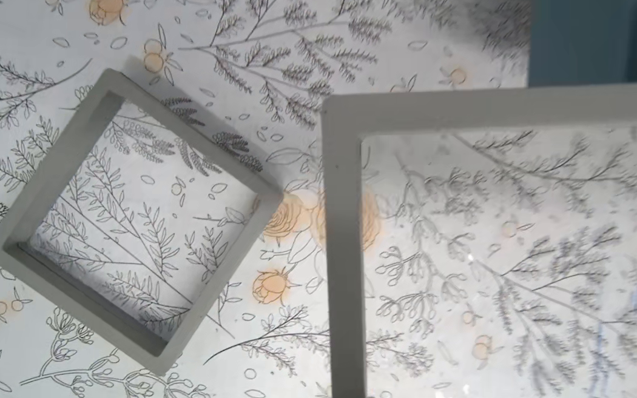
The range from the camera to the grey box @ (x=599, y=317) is 232 mm.
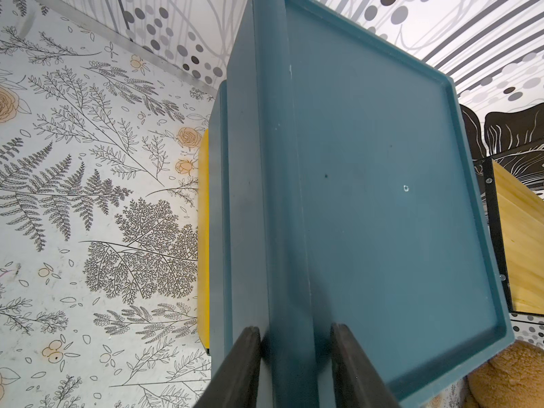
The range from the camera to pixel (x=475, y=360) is 132 mm.
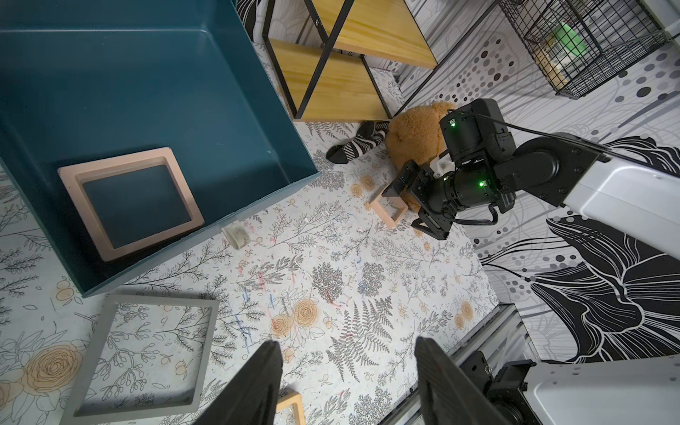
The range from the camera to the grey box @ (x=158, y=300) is 280 mm.
